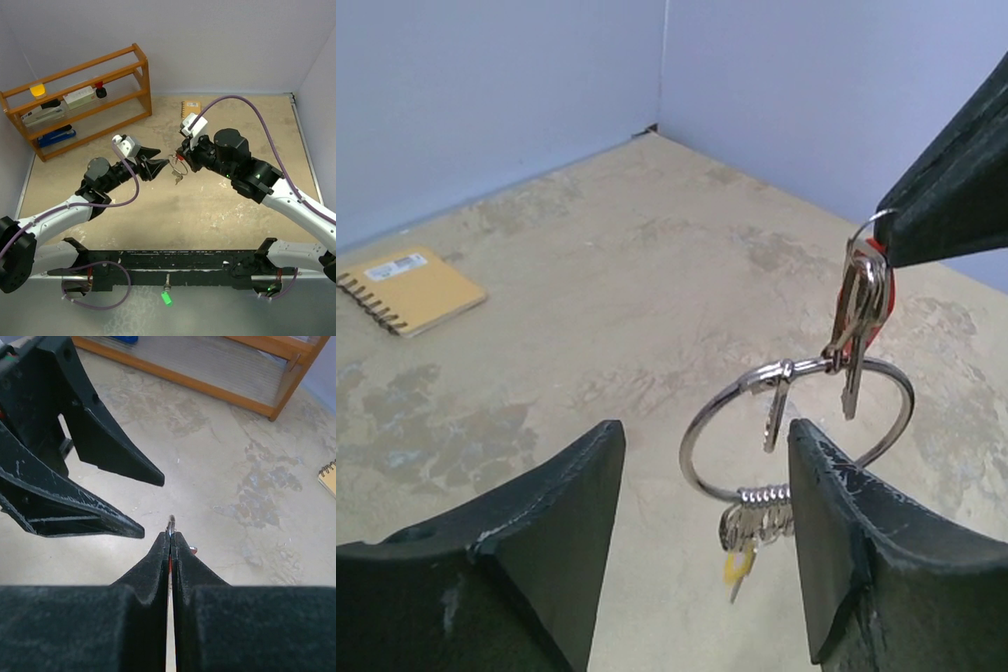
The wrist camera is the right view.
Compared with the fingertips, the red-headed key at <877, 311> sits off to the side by 1.7 in to the right.
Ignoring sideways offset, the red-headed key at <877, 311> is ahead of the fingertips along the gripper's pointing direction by 0.6 in.
